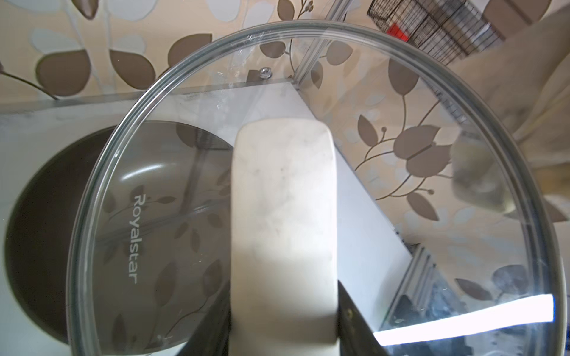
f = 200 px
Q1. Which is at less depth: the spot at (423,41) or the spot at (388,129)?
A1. The spot at (423,41).

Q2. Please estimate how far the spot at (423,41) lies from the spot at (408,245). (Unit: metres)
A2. Around 0.561 m.

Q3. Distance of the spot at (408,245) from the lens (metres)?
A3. Around 0.675 m.

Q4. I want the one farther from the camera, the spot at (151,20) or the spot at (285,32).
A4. The spot at (151,20).

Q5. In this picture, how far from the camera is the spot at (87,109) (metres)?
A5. Around 0.375 m.

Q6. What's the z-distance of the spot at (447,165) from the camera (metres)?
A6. Around 0.570 m.

